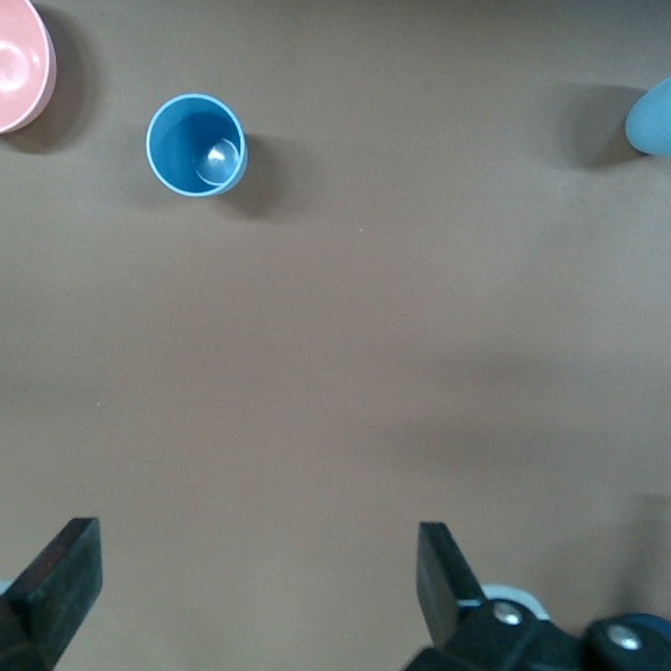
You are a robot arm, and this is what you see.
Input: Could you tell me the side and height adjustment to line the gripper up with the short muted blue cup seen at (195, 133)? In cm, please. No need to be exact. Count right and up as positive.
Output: [-8, +21]
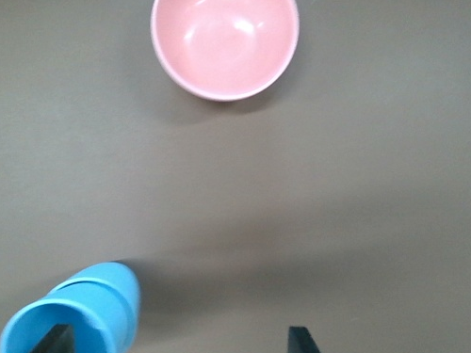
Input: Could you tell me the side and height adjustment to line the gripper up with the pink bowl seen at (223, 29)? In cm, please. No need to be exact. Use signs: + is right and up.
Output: [+3, +21]
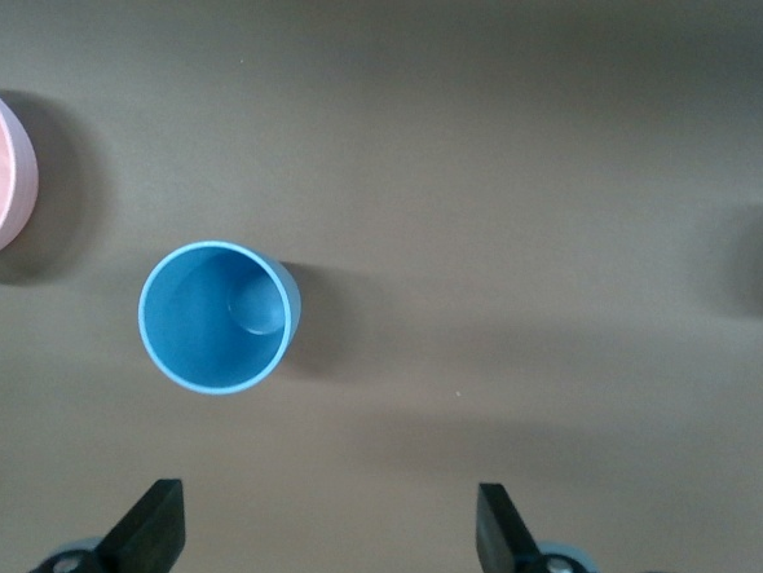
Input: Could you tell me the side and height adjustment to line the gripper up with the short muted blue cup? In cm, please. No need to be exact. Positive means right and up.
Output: [-9, +4]
